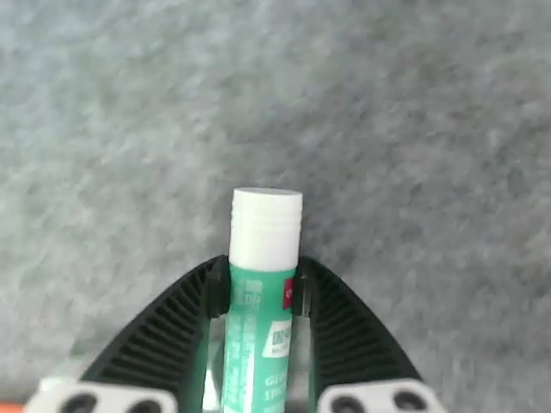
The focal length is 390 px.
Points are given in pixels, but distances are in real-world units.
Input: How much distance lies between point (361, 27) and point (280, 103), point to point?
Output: 1.3 inches
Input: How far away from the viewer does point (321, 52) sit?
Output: 4.8 inches
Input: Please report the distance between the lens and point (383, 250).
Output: 5.1 inches
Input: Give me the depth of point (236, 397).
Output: 4.7 inches
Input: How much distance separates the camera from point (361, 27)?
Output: 4.7 inches
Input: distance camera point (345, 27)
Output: 4.7 inches
